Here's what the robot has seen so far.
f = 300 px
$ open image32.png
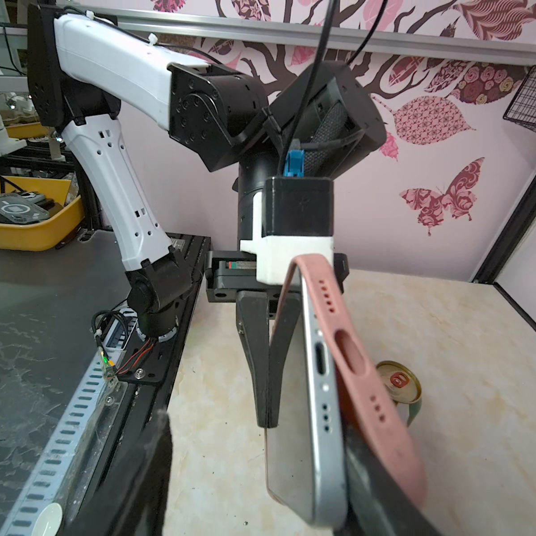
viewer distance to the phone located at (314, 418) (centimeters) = 7.5
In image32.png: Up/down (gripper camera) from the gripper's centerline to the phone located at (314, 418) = up
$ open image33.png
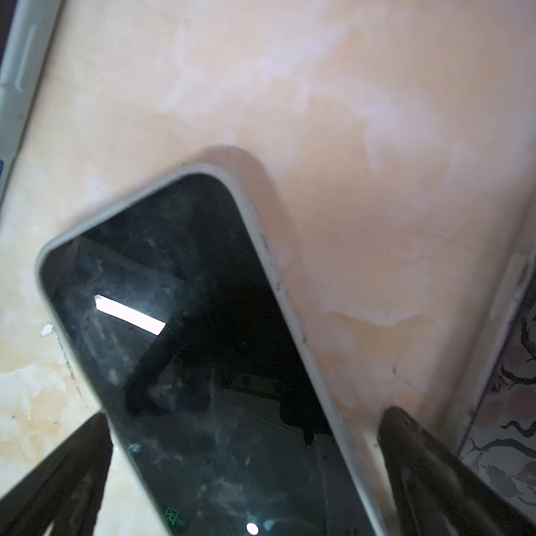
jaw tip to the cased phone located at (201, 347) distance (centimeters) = 2.6
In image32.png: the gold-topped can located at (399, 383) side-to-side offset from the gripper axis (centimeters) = right by 18.6
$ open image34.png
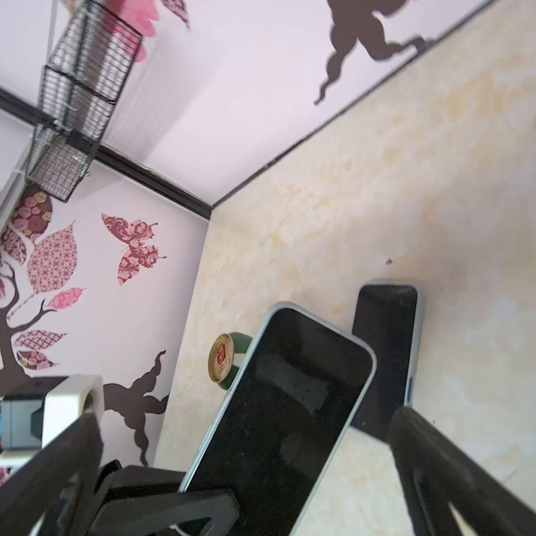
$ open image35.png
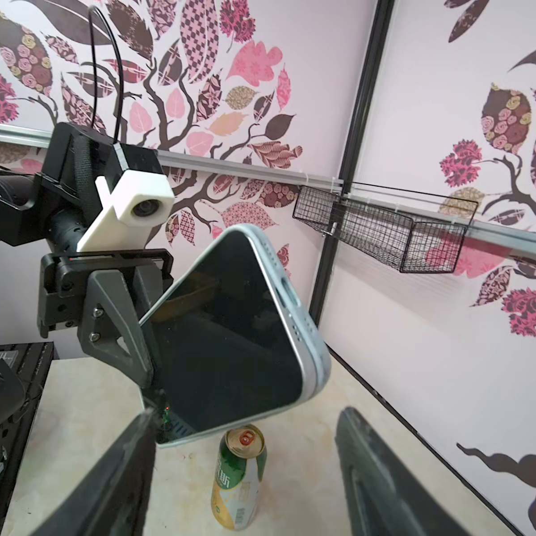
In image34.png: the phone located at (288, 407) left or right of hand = right
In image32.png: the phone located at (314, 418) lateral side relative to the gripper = right
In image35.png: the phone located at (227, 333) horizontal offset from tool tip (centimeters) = left by 0.7
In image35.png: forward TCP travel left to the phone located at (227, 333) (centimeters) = 4.9
